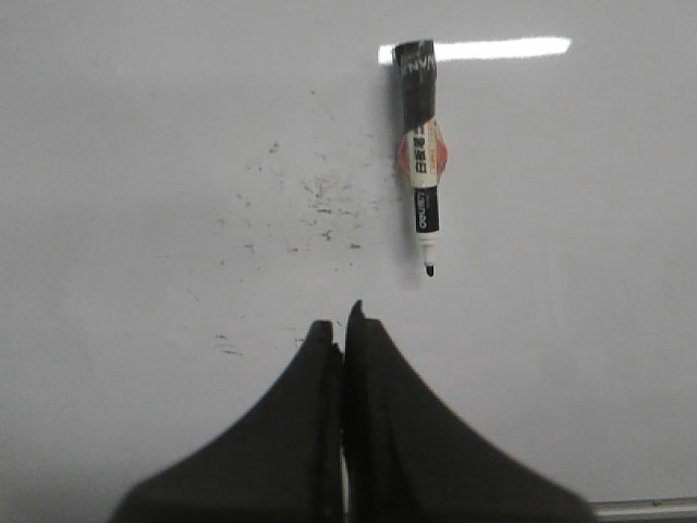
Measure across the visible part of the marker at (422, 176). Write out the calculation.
True size ≈ 13.2 cm
Edges: (418, 40), (426, 271)
Size in the image = √((426 - 418)² + (271 - 40)²) = 231 px
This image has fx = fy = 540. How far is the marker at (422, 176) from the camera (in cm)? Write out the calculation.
Distance = focal length · true size / size in the image = 540 · 13.2 / 231 = 30.9 cm
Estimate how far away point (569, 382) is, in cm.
37.5
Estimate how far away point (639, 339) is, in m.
0.365
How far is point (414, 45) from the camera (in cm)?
28.0
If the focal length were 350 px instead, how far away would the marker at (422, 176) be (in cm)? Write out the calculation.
Distance = focal length · true size / size in the image = 350 · 13.2 / 231 = 20.0 cm
